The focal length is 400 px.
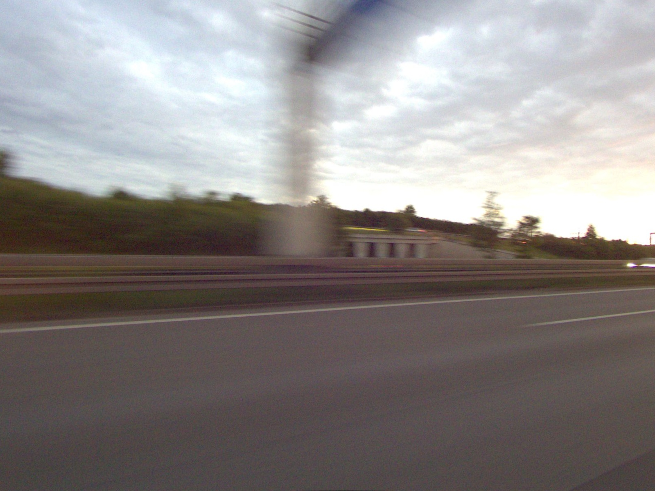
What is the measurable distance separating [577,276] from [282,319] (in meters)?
15.1

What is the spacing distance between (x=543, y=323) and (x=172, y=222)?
35.2 meters

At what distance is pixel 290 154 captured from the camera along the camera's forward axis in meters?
12.3

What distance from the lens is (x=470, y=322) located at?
852cm

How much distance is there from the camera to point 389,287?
12.7 m

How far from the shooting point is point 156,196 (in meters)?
46.0

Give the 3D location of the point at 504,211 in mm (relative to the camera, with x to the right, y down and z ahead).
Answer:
(23783, -4362, 53123)

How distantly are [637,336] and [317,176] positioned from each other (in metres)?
9.04

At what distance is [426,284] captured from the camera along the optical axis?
1391 centimetres

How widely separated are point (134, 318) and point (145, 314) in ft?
1.43

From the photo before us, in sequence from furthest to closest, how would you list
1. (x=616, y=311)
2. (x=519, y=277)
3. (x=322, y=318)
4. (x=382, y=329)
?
(x=519, y=277), (x=616, y=311), (x=322, y=318), (x=382, y=329)

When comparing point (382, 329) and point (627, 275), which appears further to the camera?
point (627, 275)

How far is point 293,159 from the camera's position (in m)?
12.4

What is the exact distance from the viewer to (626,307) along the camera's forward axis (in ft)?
36.3

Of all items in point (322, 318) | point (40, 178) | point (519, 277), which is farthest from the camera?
point (40, 178)

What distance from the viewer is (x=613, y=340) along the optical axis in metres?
6.78

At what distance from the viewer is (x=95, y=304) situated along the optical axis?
8.96 metres

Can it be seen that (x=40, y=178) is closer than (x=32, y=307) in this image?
No

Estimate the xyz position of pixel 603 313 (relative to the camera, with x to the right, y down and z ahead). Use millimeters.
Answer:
(7009, 1657, 9865)

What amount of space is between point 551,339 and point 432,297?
18.9 feet

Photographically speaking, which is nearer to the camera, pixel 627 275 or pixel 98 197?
pixel 627 275

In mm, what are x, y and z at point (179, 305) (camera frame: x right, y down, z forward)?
(-3316, 1294, 9222)

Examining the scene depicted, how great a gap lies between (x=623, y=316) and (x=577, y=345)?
14.1ft
